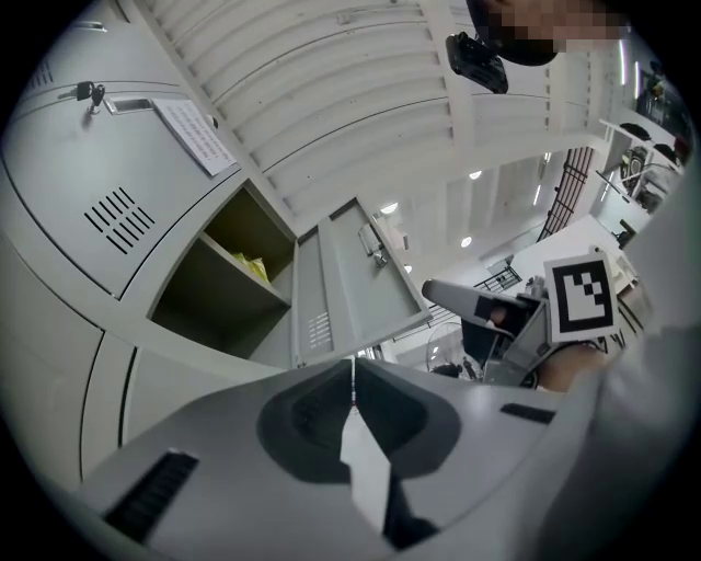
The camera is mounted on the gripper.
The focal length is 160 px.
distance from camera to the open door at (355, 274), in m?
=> 0.310 m
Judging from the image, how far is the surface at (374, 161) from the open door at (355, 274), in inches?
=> 57.6 in
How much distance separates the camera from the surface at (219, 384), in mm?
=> 133 mm
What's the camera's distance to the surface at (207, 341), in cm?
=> 36.4 cm
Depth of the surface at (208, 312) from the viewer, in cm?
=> 33.8 cm
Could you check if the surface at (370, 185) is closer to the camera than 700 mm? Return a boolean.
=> False
